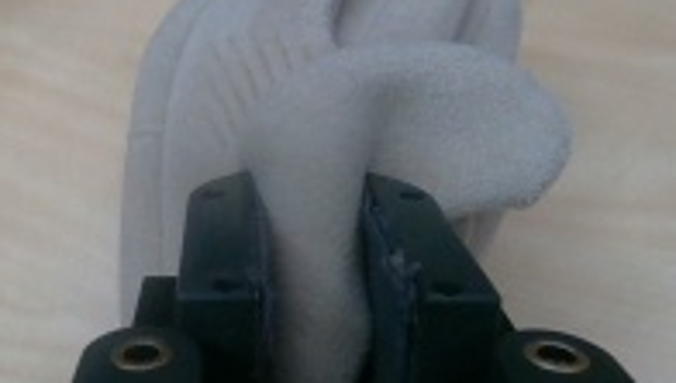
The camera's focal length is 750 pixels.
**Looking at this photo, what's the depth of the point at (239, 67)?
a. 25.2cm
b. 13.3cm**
b

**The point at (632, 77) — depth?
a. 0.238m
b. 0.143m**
a

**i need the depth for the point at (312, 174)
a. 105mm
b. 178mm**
a

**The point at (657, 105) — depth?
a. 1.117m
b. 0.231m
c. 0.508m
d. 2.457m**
b

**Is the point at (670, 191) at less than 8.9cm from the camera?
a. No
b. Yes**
a

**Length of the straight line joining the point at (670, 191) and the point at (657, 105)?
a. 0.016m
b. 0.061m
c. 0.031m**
c

